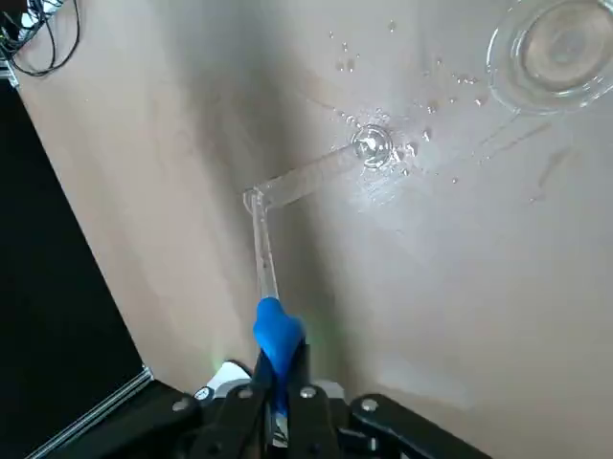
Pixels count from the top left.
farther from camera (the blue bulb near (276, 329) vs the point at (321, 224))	point at (321, 224)
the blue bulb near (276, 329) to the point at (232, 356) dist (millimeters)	938
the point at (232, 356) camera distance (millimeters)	1008
